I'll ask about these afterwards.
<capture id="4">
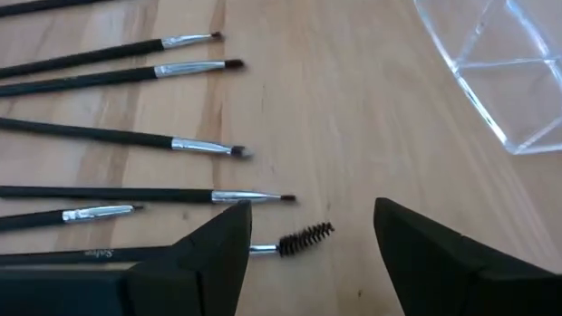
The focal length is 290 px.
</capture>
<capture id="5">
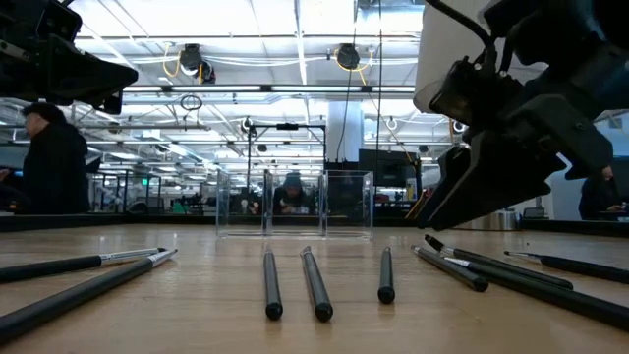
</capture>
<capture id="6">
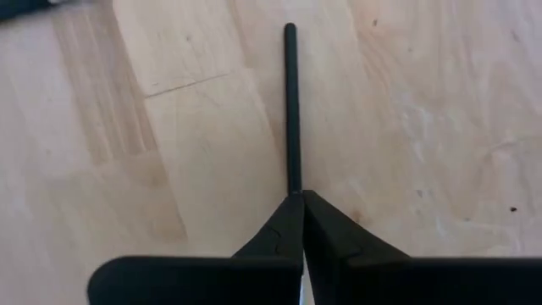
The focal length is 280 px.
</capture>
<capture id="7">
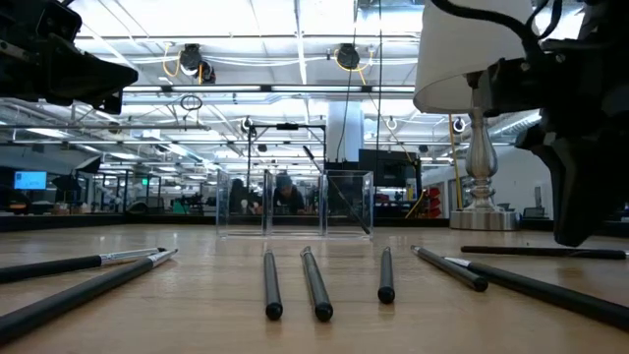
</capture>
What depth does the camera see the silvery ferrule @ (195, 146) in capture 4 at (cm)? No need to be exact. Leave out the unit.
14
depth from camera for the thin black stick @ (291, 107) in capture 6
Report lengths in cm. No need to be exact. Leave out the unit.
11
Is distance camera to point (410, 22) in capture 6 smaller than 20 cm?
yes
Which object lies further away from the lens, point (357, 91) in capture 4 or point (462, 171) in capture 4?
point (357, 91) in capture 4
